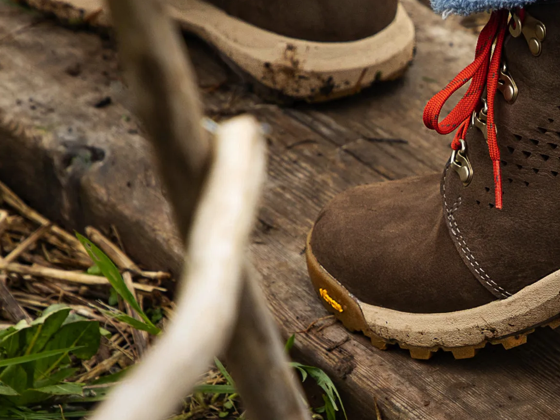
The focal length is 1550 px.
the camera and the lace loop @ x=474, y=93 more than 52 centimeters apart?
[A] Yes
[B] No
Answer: [A] Yes
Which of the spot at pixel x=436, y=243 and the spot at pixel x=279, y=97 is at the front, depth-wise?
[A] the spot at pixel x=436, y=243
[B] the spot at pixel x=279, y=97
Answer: [A] the spot at pixel x=436, y=243
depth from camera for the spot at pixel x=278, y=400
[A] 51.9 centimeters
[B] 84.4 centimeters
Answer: [A] 51.9 centimeters
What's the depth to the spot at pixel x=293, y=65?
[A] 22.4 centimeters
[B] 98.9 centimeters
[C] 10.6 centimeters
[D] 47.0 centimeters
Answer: [B] 98.9 centimeters
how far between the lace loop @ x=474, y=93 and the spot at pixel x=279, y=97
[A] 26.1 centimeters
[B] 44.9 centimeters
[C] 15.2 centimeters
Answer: [A] 26.1 centimeters
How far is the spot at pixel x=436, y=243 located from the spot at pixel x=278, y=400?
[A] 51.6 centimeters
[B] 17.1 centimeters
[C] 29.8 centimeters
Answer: [C] 29.8 centimeters
